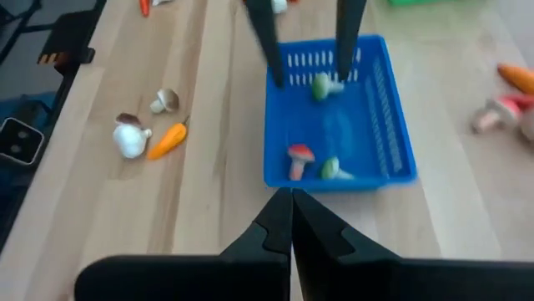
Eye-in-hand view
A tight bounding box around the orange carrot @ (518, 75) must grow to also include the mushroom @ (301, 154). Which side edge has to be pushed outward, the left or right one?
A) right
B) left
B) left
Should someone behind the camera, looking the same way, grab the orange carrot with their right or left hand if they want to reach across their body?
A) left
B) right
A) left
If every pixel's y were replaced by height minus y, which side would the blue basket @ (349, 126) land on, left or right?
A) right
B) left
A) right
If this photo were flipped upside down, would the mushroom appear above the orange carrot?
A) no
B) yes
B) yes
